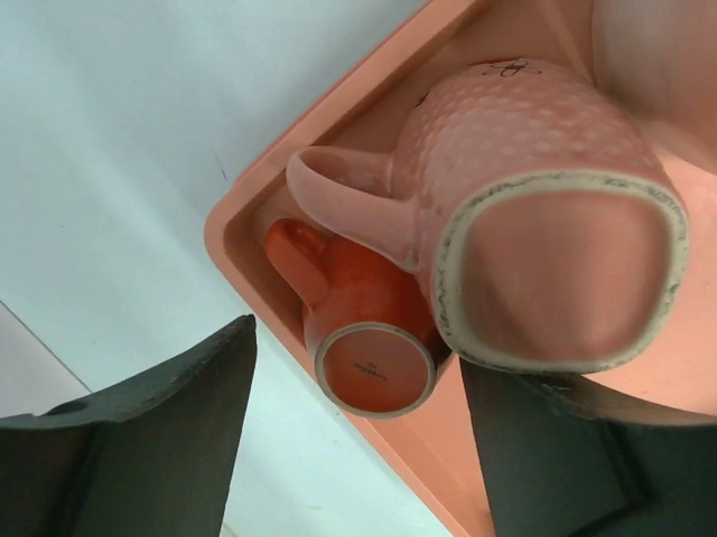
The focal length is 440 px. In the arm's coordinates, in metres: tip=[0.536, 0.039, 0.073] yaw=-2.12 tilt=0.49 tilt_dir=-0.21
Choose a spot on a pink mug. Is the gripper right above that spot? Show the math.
Pink mug: pixel (538, 224)
Spot straight below the gripper: (356, 323)
Gap right in the image ~ 0.042 m
Gap up in the image ~ 0.054 m
Image right, in the arm's axes = (cos(yaw), sin(yaw)) = (cos(-2.12), sin(-2.12)) = (-0.522, -0.853)
Image up, in the arm's axes = (-sin(yaw), cos(yaw)) = (0.853, -0.522)
Move = gap right * image right + gap up * image up = 0.042 * (-0.522, -0.853) + 0.054 * (0.853, -0.522) = (0.024, -0.064) m
Target = tip + move = (0.536, 0.039) + (0.024, -0.064) = (0.560, -0.025) m
Length of the move = sqrt(0.024**2 + (-0.064)**2) = 0.068 m
Lined up (within 0.02 m)? 0.068 >= 0.02, so no
